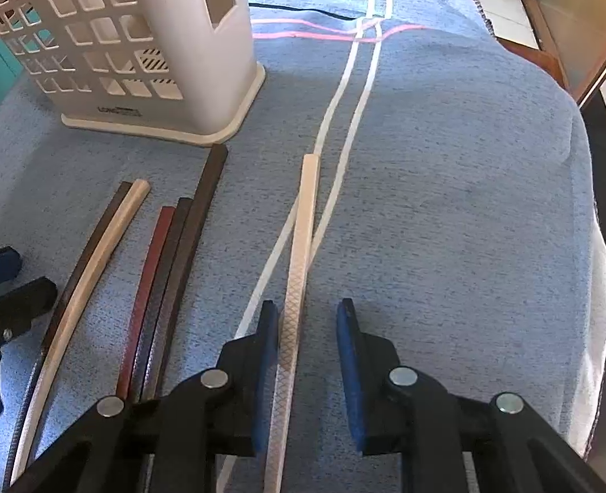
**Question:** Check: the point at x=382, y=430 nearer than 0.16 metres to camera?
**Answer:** Yes

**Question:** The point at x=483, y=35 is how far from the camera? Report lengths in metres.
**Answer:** 0.163

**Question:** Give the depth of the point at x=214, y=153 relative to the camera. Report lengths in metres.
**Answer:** 0.162

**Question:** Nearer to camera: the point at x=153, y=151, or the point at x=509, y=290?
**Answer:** point at x=509, y=290

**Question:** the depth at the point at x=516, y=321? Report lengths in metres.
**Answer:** 0.124

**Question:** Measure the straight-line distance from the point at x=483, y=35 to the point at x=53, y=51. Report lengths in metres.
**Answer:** 0.240

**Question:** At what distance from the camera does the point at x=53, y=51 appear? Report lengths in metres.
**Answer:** 0.121

